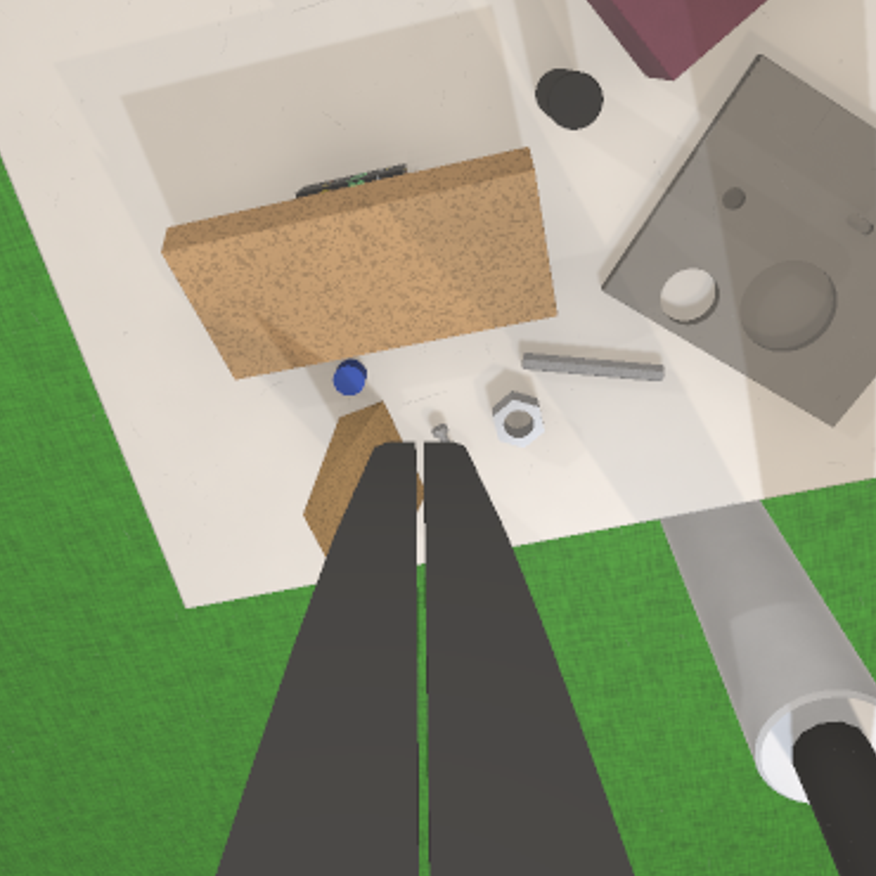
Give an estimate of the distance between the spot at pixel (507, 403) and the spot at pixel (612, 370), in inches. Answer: approx. 2.3 in
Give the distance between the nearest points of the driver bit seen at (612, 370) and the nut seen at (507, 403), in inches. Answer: approx. 0.6 in
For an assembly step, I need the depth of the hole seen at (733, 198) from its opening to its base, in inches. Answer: approx. 0.2 in
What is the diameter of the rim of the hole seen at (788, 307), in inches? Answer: approx. 1.9 in
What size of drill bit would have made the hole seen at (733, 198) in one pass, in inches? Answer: approx. 0.4 in
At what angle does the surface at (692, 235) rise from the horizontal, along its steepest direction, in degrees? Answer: approx. 0 degrees
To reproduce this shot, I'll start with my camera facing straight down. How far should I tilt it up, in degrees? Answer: approx. 25 degrees
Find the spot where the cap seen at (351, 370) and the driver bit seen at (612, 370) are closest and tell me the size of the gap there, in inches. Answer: approx. 3.4 in
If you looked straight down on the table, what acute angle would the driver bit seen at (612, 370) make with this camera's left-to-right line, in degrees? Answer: approx. 5 degrees
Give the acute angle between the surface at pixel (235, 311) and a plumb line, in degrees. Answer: approx. 63 degrees
